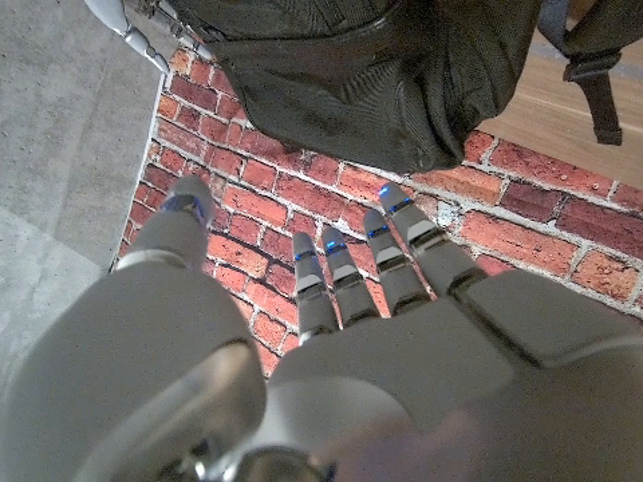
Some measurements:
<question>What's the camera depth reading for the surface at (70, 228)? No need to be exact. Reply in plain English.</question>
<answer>I'd estimate 92 centimeters.</answer>
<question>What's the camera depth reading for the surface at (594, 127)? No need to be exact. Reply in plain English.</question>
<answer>Estimated at 40 centimeters.</answer>
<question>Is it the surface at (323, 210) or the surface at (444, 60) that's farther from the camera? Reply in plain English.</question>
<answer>The surface at (323, 210) is the farther one.</answer>
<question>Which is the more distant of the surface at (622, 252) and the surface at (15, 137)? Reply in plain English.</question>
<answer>The surface at (15, 137) sits farther back.</answer>
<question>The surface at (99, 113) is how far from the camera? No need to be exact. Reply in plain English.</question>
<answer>Roughly 86 centimeters.</answer>
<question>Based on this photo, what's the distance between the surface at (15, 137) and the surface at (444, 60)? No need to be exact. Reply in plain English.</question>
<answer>Roughly 101 centimeters in a straight line.</answer>
